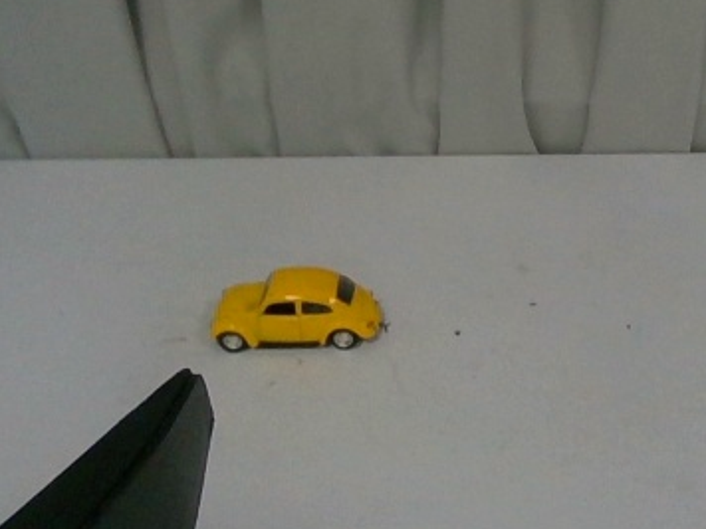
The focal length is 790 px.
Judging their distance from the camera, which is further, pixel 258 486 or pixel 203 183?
pixel 203 183

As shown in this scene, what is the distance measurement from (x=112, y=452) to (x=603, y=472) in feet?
1.223

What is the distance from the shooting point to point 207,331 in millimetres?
526

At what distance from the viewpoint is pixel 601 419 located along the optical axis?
0.441 meters

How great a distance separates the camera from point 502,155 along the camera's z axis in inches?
26.36

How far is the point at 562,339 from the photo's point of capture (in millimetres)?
496

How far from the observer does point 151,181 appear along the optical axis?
697 mm

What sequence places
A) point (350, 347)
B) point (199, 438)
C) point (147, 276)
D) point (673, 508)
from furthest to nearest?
point (147, 276) > point (350, 347) > point (673, 508) > point (199, 438)

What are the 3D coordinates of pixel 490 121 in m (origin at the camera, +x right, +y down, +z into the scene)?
(0.114, -0.118, 0.641)

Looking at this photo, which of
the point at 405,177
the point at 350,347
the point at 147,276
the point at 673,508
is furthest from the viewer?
the point at 405,177

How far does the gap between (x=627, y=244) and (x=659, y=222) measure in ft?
0.135

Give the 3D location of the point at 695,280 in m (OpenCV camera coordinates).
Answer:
(0.240, 0.012, 0.536)

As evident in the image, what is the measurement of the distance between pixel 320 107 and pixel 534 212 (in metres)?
0.193

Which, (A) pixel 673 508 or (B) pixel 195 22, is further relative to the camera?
(B) pixel 195 22

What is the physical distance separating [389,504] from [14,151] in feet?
1.607

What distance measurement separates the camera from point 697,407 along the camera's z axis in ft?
1.450

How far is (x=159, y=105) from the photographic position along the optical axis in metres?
0.671

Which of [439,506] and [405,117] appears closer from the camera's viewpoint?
[439,506]

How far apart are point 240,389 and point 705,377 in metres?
0.276

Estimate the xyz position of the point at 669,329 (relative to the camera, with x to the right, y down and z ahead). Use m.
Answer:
(0.204, 0.042, 0.496)

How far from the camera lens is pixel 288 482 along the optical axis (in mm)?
425

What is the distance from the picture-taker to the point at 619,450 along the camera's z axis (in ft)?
1.387

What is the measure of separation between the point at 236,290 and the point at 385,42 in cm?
23.5
